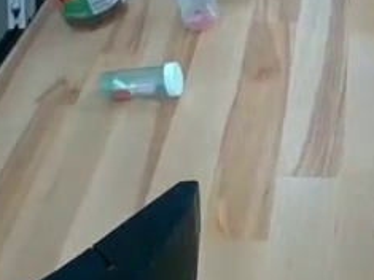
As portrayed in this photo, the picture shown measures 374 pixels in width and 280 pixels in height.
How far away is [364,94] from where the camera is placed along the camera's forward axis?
369 mm

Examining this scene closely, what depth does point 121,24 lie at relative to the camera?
1.643 ft

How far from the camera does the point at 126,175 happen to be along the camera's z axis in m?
0.378

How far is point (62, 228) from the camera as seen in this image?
362mm

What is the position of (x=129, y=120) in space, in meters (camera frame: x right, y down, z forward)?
(-0.043, -0.016, 0.413)

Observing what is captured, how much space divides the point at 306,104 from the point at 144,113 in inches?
5.02

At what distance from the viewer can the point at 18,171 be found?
40.8 cm

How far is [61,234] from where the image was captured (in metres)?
0.359

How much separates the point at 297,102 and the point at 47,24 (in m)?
0.279

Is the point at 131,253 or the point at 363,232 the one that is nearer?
the point at 131,253

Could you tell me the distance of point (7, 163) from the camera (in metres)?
0.417

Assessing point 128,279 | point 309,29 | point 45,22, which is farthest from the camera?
point 45,22

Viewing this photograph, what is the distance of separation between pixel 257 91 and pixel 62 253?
0.594 ft

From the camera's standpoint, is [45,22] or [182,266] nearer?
[182,266]

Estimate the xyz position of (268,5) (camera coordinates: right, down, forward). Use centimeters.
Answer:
(7.6, -12.5, 46.8)

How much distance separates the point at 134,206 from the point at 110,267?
29.1 centimetres

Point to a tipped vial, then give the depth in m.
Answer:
(144, 82), 0.416 m

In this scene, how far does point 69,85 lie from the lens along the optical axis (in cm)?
46.0
